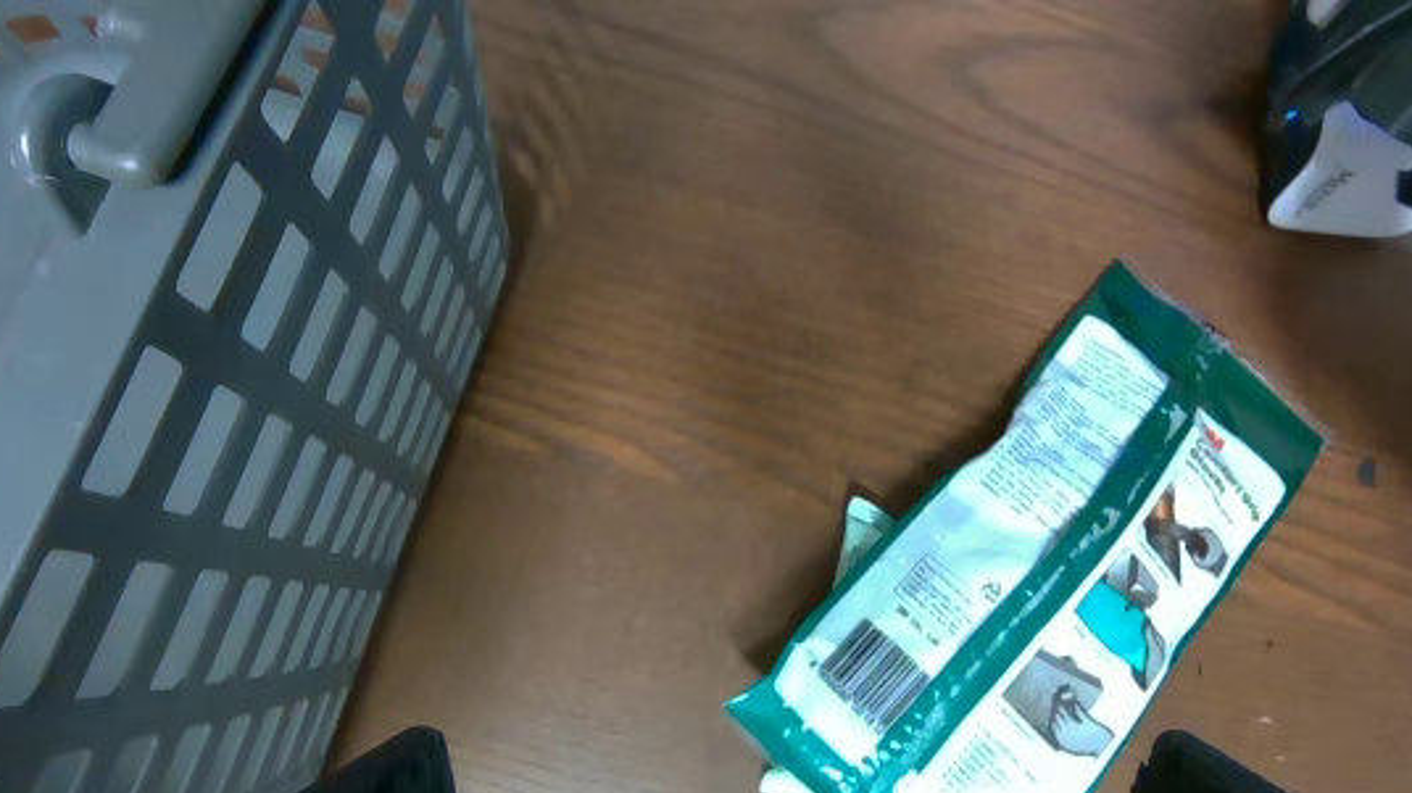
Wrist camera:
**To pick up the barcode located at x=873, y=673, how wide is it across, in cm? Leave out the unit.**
3.7

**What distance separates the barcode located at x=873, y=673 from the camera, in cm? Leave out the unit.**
34.4

